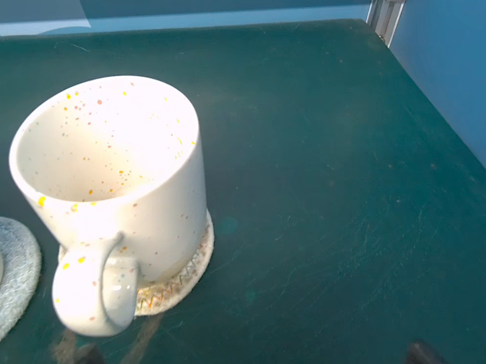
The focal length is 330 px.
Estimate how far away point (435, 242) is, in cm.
24.3
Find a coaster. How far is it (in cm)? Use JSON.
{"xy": [157, 297], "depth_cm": 20.7}
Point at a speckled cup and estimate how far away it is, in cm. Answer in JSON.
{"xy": [105, 149], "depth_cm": 20.6}
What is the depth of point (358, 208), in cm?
26.2
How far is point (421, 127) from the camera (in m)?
0.327
